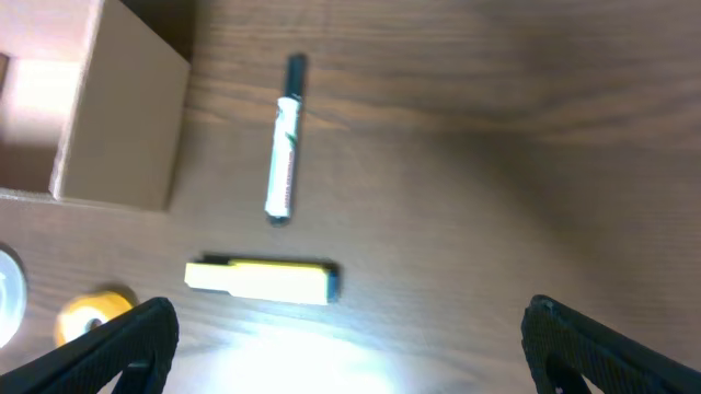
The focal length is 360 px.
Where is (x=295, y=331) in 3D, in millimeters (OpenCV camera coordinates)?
(-40, 105, 273)

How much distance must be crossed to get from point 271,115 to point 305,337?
18.1 centimetres

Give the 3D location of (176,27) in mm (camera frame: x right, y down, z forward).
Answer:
(-154, -152, 320)

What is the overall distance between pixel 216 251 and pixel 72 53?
0.709ft

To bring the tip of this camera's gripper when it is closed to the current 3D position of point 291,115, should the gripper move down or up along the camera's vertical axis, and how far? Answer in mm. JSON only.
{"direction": "up", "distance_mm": 98}

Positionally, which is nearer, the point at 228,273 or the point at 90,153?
the point at 90,153

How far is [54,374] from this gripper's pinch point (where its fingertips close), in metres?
0.061

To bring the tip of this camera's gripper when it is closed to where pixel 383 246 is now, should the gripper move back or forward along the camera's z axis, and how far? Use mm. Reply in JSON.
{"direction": "forward", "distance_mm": 178}

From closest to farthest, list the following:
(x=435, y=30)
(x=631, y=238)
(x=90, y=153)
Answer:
1. (x=90, y=153)
2. (x=631, y=238)
3. (x=435, y=30)

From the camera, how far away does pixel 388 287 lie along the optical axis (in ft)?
0.881

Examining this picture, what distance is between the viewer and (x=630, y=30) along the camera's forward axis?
0.270 metres

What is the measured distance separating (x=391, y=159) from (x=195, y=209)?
16.7 cm

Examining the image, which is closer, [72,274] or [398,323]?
[398,323]

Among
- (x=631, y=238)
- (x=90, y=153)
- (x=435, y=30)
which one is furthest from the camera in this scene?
(x=435, y=30)

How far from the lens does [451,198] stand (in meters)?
0.271

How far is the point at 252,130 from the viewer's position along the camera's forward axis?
29.8 cm

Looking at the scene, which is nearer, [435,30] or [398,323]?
[398,323]

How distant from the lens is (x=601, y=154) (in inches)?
10.29

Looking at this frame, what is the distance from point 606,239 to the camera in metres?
0.254

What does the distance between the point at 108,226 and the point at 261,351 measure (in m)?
0.170

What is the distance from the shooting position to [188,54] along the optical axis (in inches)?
12.41

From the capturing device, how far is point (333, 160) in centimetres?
28.6

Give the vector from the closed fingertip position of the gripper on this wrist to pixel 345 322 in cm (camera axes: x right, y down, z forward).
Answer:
(-0.1, 6.2, 17.4)

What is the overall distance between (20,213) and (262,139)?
0.759 ft

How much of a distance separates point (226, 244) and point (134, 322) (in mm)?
217

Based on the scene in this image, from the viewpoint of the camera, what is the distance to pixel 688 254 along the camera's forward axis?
24.6 centimetres

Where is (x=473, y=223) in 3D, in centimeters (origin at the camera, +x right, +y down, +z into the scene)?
(9.5, 2.1, 26.7)
